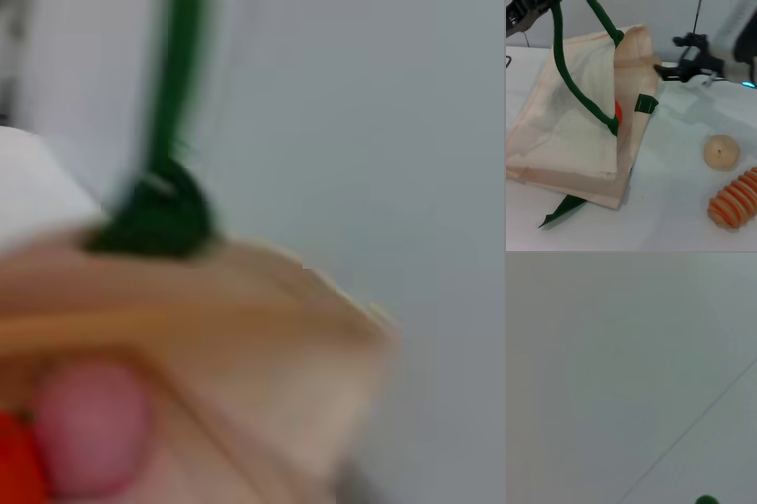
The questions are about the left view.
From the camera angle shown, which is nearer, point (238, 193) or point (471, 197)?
point (471, 197)

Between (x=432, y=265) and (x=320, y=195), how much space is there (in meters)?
0.091

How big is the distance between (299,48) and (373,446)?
0.254 meters

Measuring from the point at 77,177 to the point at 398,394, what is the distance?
0.411 meters

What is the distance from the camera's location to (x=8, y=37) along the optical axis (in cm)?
71.6

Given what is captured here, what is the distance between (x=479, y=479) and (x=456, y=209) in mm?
145

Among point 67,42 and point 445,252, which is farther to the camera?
point 67,42

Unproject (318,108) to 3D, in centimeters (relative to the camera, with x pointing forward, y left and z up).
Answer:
(40.2, -4.2, 9.0)

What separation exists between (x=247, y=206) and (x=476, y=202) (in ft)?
0.595

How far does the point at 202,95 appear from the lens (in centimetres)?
49.6

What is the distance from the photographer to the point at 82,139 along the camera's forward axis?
2.125ft

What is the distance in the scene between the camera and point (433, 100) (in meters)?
0.338

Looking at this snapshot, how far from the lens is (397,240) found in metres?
0.366

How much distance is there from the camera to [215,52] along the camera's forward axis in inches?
18.87

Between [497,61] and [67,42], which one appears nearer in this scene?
[497,61]

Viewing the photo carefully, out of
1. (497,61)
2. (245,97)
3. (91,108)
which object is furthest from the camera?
(91,108)

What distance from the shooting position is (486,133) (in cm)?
31.9

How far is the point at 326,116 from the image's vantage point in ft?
1.302

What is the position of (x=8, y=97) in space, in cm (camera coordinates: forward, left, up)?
(75.2, 28.8, 18.1)

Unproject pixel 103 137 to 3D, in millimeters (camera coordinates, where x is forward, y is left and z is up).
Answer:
(616, 144, 112)

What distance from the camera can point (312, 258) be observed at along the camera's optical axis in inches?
16.44

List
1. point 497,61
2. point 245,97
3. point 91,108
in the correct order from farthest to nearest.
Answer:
point 91,108
point 245,97
point 497,61

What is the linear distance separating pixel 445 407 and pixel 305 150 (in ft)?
0.588
